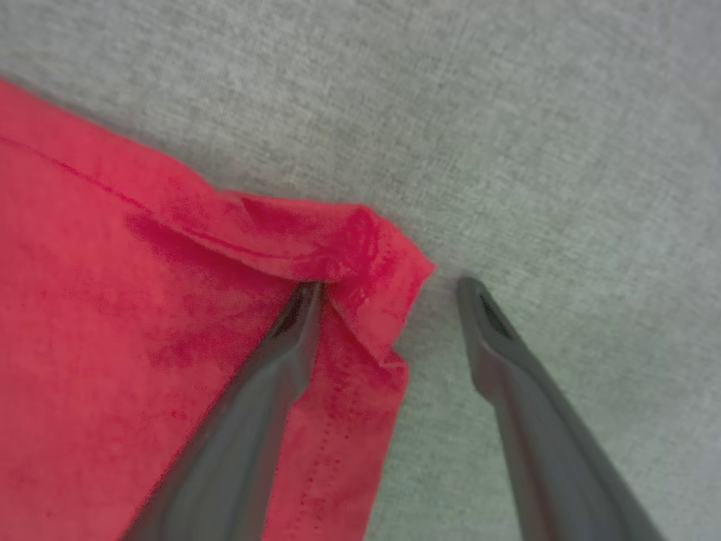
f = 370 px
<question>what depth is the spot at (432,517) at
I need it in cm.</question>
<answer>From where the picture was taken, the spot at (432,517) is about 9.8 centimeters away.</answer>
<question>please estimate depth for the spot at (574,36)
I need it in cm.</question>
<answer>The spot at (574,36) appears at a camera distance of 6.3 centimeters.</answer>
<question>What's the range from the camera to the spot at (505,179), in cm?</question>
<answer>The spot at (505,179) is at a depth of 7.1 centimeters.</answer>
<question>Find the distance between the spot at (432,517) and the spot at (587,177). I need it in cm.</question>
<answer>From the spot at (432,517) to the spot at (587,177) it is 9.5 centimeters.</answer>
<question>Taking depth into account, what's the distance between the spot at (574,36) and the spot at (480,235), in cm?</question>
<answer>In the real scene, the spot at (574,36) and the spot at (480,235) are separated by 4.0 centimeters, point to point.</answer>
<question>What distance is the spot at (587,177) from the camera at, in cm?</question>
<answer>The spot at (587,177) sits 7.2 centimeters from the camera.</answer>
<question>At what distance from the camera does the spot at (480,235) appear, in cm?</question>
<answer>In camera coordinates, the spot at (480,235) has a depth of 7.5 centimeters.</answer>
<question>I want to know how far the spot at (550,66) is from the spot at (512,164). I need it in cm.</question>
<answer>The real-world distance between the spot at (550,66) and the spot at (512,164) is approximately 1.8 centimeters.</answer>
